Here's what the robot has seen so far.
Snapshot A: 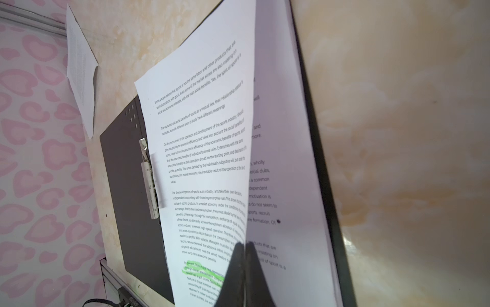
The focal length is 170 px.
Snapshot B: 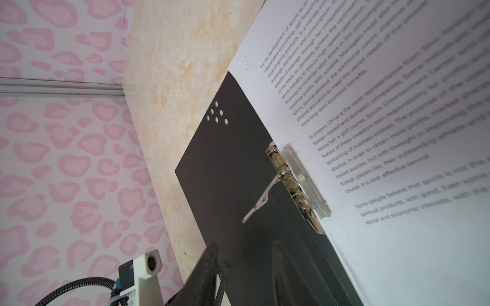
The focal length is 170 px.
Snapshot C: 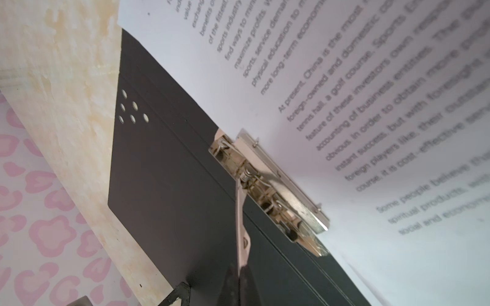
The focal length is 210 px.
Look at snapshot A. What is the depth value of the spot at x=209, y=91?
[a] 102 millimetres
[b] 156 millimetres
b
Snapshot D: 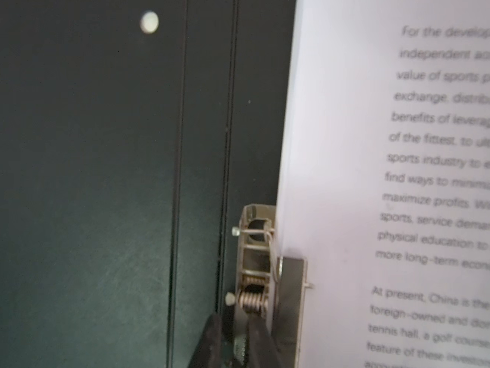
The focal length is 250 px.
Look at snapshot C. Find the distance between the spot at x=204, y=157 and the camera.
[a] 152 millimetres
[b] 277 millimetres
a
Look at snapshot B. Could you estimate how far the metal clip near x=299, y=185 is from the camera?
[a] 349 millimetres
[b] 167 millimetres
b
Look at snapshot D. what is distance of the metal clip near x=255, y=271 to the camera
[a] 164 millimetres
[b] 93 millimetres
b
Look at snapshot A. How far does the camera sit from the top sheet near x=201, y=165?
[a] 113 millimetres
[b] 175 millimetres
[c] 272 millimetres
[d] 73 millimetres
b
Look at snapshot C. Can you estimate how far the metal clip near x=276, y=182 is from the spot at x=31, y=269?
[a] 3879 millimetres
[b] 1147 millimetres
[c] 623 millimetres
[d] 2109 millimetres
c
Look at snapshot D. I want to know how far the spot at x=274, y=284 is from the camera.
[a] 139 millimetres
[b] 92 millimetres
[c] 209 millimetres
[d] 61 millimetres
b
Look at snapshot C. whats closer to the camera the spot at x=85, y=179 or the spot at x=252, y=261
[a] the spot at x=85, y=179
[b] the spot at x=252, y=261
b
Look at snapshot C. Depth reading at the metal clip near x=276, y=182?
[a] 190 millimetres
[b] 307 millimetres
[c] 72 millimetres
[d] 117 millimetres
d
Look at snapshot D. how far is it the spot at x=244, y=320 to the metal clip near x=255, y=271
17 millimetres.
